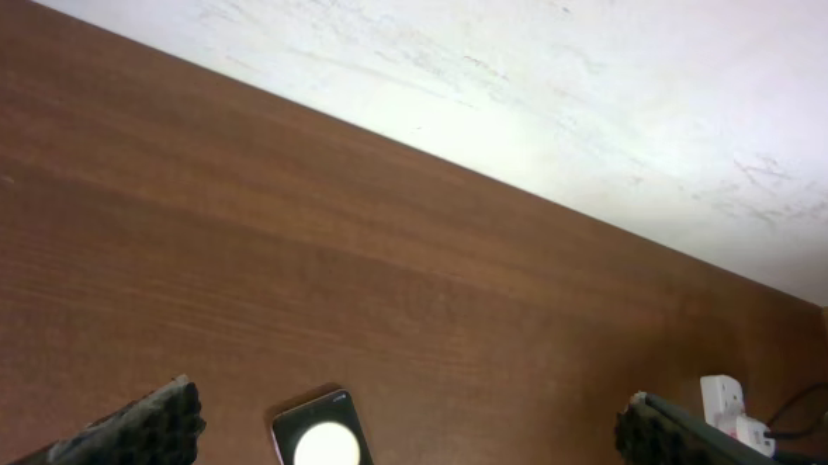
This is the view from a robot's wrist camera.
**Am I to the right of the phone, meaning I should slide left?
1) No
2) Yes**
2)

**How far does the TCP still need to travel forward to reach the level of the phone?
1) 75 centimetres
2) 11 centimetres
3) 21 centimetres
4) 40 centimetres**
3)

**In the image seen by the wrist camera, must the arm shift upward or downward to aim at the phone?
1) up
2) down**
2)

